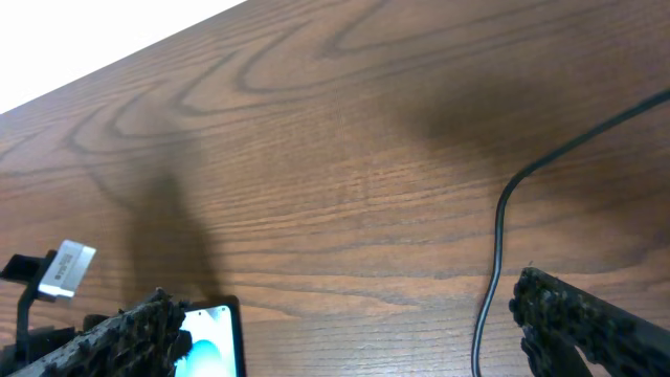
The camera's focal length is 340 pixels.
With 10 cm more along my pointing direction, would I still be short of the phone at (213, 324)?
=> yes
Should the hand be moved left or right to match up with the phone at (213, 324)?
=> left
